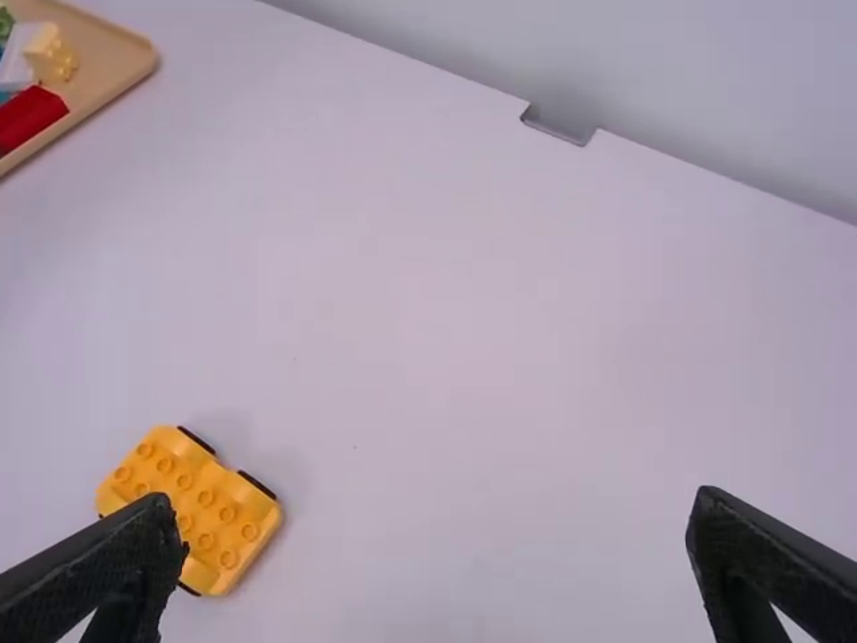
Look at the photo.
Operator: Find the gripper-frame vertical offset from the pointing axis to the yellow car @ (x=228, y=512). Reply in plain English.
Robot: The gripper's vertical error to the yellow car @ (x=228, y=512), expressed in its own frame, is 13.5 cm down.
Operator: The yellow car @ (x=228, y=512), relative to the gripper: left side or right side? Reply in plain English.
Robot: The yellow car @ (x=228, y=512) is positioned to the gripper's left.
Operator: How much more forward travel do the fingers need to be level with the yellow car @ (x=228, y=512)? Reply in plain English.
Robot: The yellow car @ (x=228, y=512) lies ahead of the gripper tips, along the gripper axis, by 13.5 cm.
